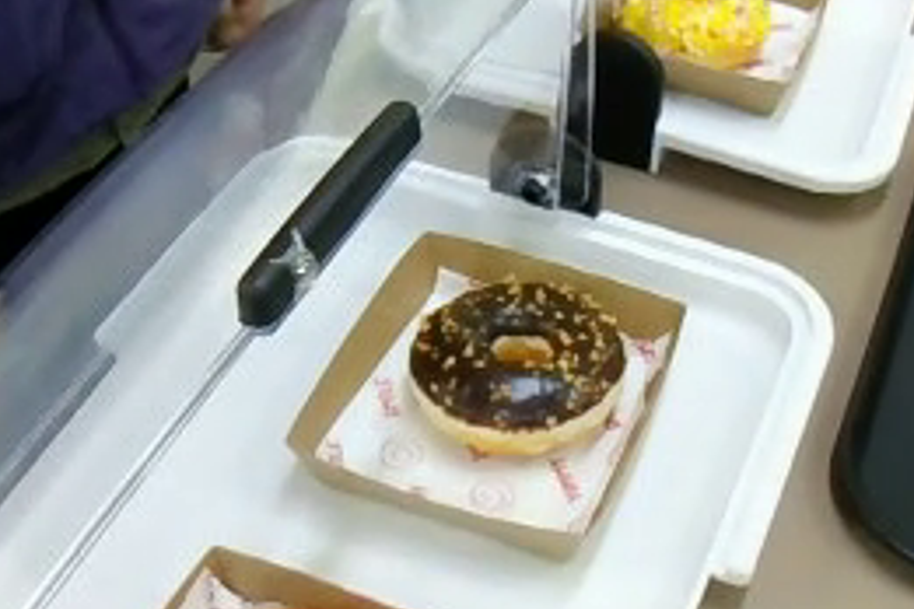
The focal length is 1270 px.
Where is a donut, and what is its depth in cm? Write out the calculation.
Location: (513, 362)
Opposite edges: (411, 367), (625, 367)
Apparent size = 625 - 411 = 214 px
Physical size ≈ 9.1 cm
Depth = focal length · physical size / apparent size = 1270 · 9.1 / 214 = 54.0 cm
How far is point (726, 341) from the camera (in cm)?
58.3
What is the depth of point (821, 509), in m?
0.529
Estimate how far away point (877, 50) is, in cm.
75.6
